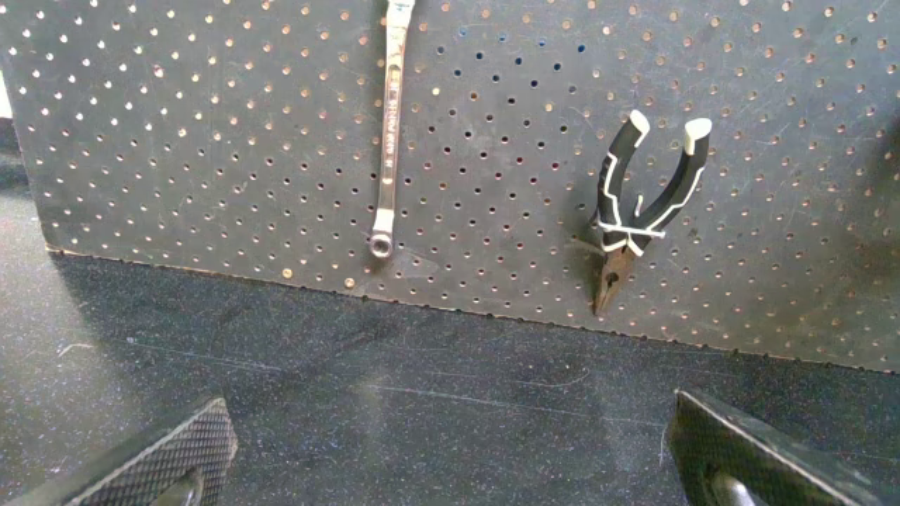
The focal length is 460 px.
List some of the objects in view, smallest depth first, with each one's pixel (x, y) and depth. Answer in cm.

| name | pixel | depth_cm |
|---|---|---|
| black and white pliers | [625, 235] | 30.9 |
| silver metal wrench | [393, 135] | 31.7 |
| black pegboard | [232, 137] | 33.1 |

